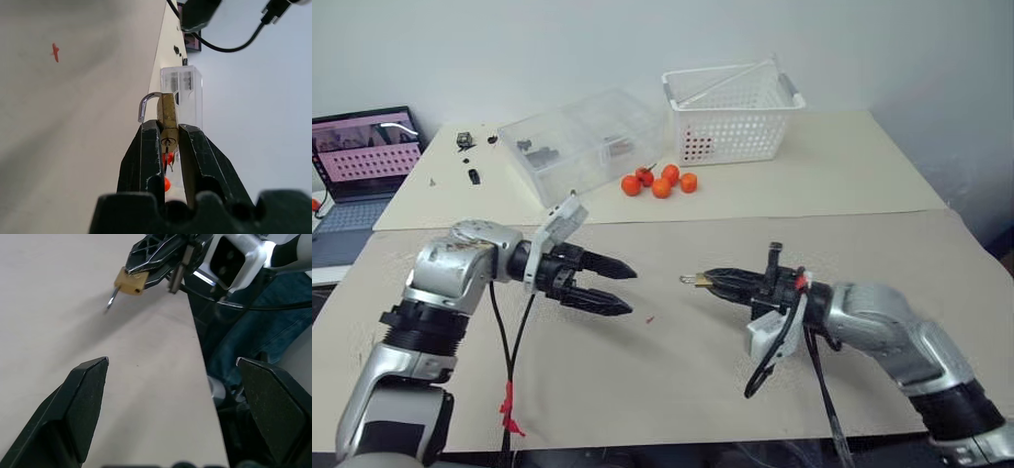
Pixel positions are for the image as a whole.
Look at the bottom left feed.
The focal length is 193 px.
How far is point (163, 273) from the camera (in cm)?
17.1
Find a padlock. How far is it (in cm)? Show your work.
Location: (131, 280)
Endpoints: (116, 277), (144, 284)
Size in pixels = √((144 - 116)² + (284 - 277)²) = 29 px
Physical size ≈ 2.2 cm
Distance from the camera = focal length × physical size / size in pixels = 193 × 2.2 / 29 = 14.6 cm
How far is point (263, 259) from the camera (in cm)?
17.1
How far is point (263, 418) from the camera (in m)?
0.08
